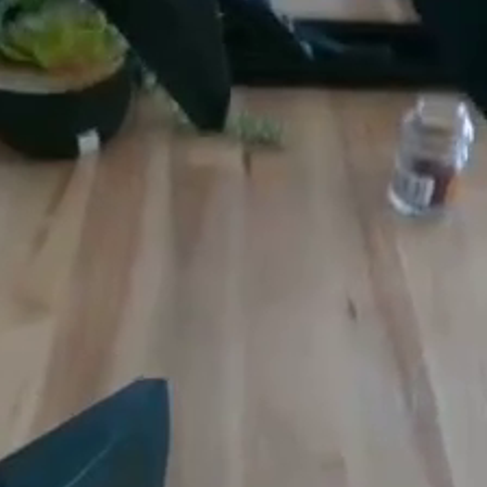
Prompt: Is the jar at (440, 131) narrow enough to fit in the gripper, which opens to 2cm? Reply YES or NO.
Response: NO

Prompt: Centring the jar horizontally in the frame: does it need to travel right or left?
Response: left

